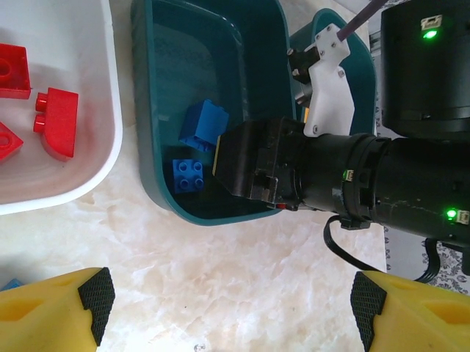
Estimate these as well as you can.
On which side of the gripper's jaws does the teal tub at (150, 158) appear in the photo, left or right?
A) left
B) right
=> A
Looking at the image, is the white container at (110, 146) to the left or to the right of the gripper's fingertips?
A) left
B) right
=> A
